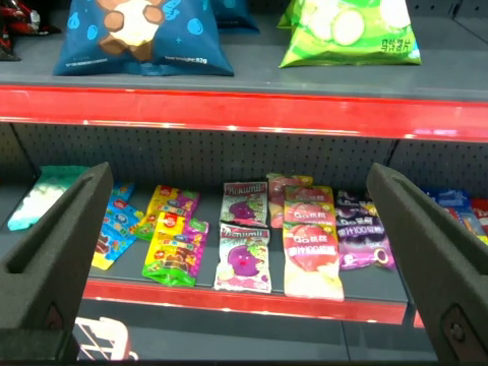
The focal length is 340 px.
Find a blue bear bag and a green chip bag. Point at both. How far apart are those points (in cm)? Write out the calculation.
Blue bear bag: pixel (139, 37), depth: about 35.9 cm
Green chip bag: pixel (352, 32), depth: about 38.8 cm
Difference across the image: about 24.0 cm
Depth difference = 38.8 - 35.9 = 2.9 cm
Total distance = sqrt(difference across the image^2 + depth difference^2) = sqrt(24.0^2 + 2.9^2) = 24.2 cm
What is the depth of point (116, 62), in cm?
38.9
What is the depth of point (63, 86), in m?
0.386
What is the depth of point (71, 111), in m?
0.392
